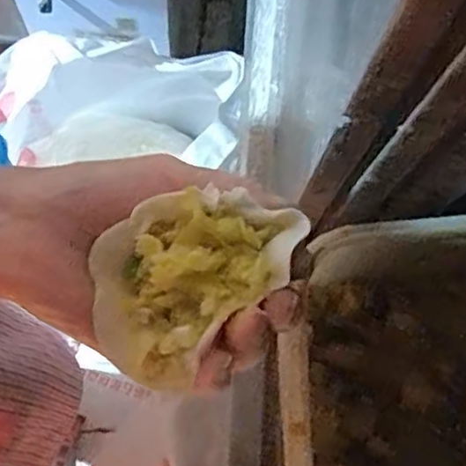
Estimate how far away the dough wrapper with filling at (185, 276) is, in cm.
24.7
